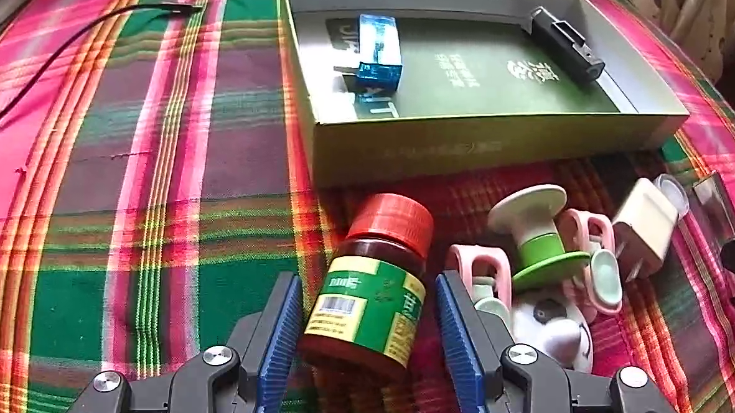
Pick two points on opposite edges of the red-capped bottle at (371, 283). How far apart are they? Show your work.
Real size ~ 3.0 cm
Edge pixels: (327, 272), (424, 298)
Size in pixels = sqrt((424 - 327)**2 + (298 - 272)**2) = 100 px
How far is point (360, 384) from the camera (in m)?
0.112
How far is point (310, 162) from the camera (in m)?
0.142
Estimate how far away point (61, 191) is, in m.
0.136
